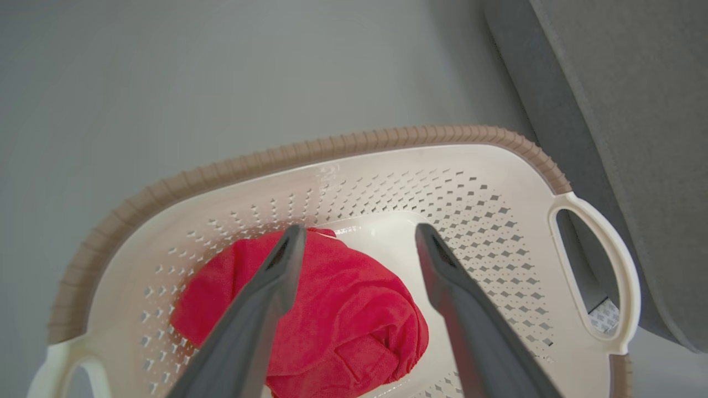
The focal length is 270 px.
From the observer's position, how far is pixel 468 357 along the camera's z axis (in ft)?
0.20

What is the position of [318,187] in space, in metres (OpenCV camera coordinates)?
(-0.025, -0.017, 0.191)

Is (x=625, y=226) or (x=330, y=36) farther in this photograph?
(x=330, y=36)

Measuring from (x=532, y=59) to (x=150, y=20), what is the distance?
0.43 m

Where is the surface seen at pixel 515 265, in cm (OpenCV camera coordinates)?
(13.9, 4.7, 23.1)

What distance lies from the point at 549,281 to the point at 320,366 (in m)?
0.20

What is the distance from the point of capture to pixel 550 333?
209 mm

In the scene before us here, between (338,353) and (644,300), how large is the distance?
327 mm

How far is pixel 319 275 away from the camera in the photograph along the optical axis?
221 mm

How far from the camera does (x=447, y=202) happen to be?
0.869ft

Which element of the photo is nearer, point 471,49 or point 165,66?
point 165,66

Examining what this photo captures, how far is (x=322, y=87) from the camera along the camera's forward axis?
32.6 centimetres

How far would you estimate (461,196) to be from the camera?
24.8cm

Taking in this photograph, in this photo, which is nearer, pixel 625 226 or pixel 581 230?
pixel 625 226

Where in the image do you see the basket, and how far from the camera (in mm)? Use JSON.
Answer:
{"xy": [343, 146], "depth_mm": 159}

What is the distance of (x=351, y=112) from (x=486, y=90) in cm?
22.3

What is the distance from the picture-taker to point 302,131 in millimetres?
308

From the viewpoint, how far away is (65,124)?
238 millimetres

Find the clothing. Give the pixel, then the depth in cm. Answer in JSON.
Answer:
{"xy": [343, 321], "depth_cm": 21.6}
